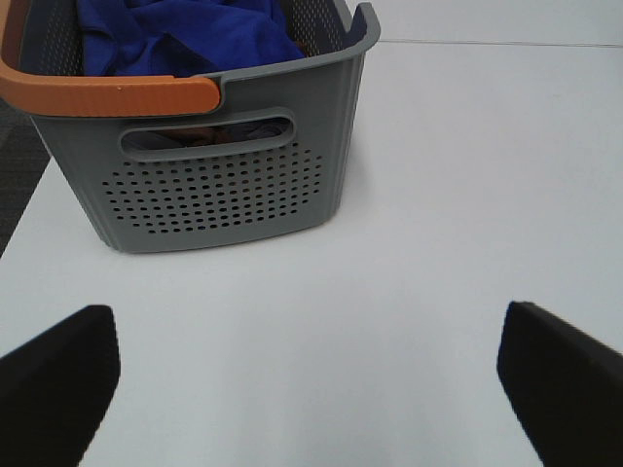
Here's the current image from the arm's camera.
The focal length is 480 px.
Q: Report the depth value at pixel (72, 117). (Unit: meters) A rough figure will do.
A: 0.30
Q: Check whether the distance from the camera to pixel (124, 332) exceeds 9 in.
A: yes
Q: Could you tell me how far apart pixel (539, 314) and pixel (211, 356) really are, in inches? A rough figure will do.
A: 12
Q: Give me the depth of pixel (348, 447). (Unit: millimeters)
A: 335
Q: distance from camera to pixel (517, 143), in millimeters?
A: 553
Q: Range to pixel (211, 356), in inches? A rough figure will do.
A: 15
